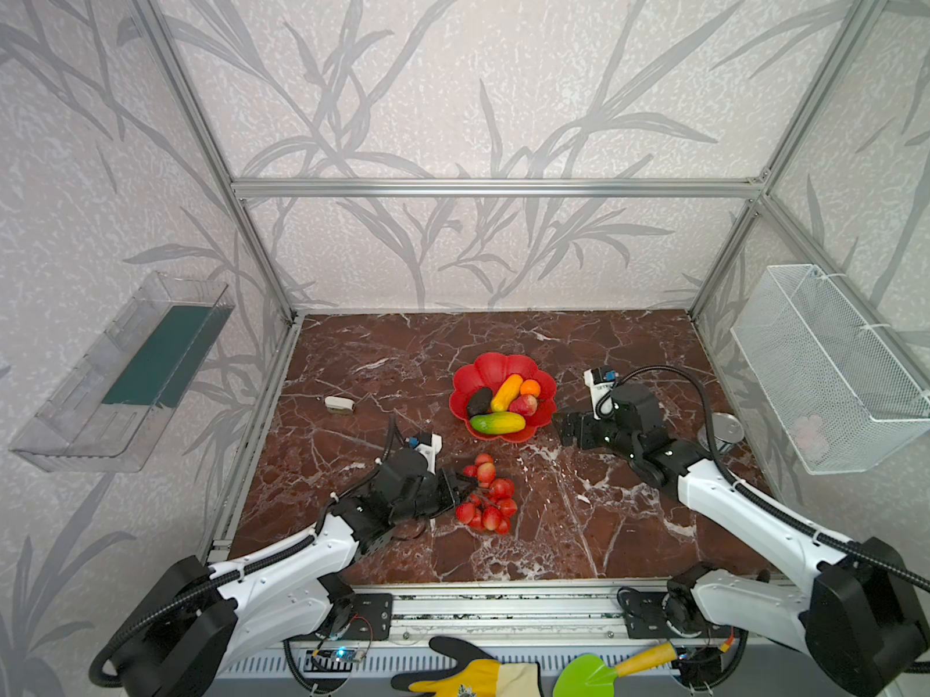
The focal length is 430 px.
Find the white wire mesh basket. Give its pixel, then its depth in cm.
(830, 405), 79.2 cm
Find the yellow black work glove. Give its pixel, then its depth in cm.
(474, 672), 68.2 cm
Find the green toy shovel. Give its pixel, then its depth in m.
(583, 675), 0.700 m
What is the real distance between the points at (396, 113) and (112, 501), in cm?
85.1
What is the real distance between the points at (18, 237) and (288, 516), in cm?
61.7
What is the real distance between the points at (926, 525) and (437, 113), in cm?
108.6
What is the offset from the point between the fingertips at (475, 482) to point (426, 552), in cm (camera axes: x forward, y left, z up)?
1.1, 9.3, -14.0
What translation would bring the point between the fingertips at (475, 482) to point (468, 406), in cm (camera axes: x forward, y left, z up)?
16.7, 1.4, 12.3
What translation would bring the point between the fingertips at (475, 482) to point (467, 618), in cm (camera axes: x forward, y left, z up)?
-4.7, 1.5, -23.0
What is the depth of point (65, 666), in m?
0.597
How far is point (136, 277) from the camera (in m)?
0.726
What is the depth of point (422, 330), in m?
1.201
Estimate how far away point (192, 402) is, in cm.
87.1
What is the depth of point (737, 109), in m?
0.863
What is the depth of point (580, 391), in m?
1.076
